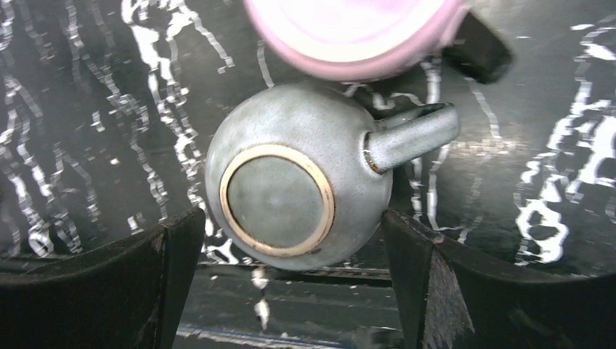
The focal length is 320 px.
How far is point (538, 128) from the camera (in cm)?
17.8
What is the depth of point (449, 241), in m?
0.100
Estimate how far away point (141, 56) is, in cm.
22.9
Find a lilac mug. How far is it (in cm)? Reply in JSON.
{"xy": [349, 40], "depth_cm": 10.9}
